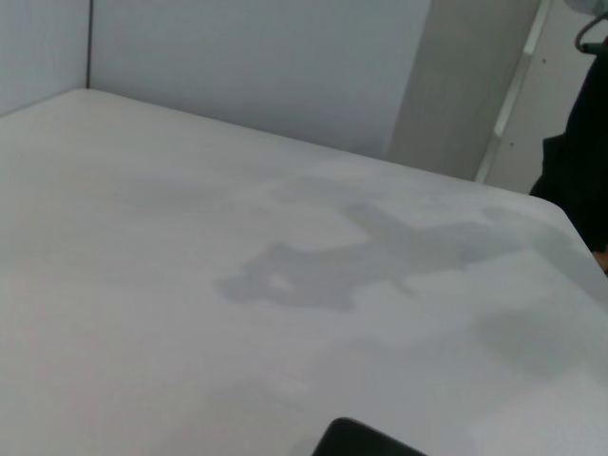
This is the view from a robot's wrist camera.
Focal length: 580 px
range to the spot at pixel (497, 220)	59.3 cm
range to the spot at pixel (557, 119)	155.0 cm
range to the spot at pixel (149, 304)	35.5 cm
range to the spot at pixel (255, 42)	70.9 cm
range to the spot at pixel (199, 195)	50.9 cm
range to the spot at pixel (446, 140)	164.4 cm
